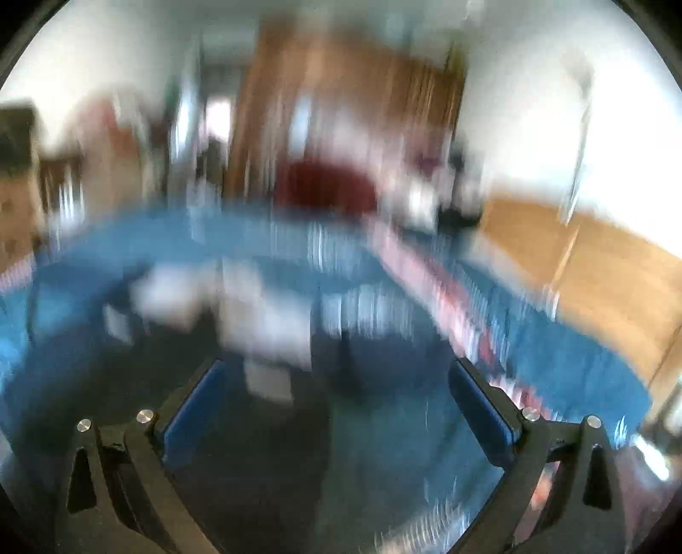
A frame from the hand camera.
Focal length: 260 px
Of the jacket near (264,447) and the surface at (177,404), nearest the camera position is the surface at (177,404).
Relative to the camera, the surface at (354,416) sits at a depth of 14.7 in.
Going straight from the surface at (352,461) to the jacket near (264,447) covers 4.7 in.
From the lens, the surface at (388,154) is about 69.0 in away.
